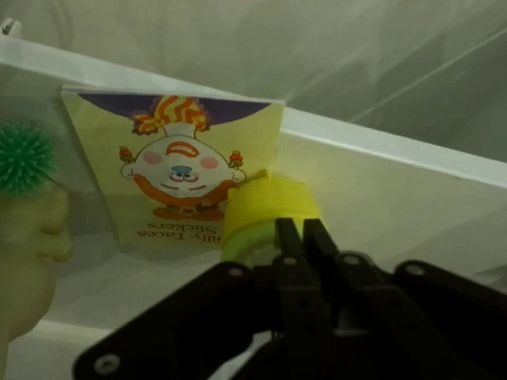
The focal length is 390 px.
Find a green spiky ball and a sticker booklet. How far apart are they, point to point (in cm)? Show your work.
Green spiky ball: pixel (16, 159), depth ≈ 19.0 cm
Sticker booklet: pixel (176, 146), depth ≈ 20.3 cm
Gap in the image plane ≈ 7.7 cm
Depth gap = 20.3 − 19.0 = 1.3 cm
Total distance = √(gap in the image plane² + depth gap²) = √(7.7² + 1.3²) = 7.8 cm
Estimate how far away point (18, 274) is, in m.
0.204
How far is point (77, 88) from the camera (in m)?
0.176
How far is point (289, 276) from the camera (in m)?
0.118
